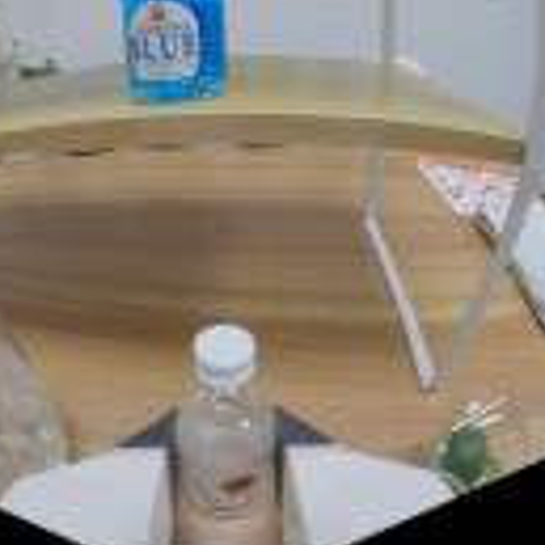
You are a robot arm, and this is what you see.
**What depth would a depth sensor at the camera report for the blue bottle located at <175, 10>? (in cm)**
9.7 centimetres

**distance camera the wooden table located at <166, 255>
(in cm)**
31.2 centimetres

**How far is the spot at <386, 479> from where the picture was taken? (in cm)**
7.7 centimetres

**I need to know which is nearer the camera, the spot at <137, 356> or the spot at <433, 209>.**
The spot at <137, 356>

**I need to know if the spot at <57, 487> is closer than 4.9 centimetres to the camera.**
No

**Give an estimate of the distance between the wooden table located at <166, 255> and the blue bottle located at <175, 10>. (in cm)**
23.5 centimetres

